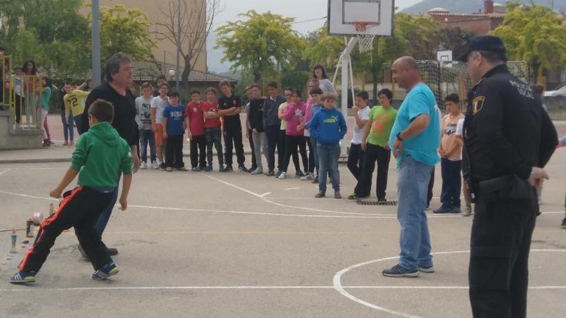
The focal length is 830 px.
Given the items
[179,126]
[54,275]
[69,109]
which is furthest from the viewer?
[69,109]

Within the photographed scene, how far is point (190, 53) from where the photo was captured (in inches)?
2026

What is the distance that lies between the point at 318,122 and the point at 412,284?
6.34 metres

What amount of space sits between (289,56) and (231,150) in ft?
146

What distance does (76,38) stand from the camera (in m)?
57.4

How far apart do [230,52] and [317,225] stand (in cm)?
5136

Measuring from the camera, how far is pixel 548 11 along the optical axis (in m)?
59.8

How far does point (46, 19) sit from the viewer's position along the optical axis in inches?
2140

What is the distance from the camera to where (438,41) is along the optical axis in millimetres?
70938

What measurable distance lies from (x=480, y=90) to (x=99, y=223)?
4595 millimetres

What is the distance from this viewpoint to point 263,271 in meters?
8.11

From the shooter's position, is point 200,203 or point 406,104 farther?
point 200,203

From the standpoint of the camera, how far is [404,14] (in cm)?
6303

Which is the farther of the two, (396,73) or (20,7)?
(20,7)

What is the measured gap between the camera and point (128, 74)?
339 inches

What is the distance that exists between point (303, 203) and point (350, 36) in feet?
29.5

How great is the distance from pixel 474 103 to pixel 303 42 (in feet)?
192

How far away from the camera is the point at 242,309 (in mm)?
6715

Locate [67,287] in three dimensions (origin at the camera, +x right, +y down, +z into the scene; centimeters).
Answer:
(-194, 116, 746)

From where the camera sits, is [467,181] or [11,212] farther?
[11,212]

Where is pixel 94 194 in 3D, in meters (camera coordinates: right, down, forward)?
(-1.71, 0.32, 7.51)

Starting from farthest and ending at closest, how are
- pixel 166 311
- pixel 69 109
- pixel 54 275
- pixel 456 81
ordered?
pixel 456 81 → pixel 69 109 → pixel 54 275 → pixel 166 311

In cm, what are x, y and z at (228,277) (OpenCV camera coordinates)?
(-52, 113, 785)
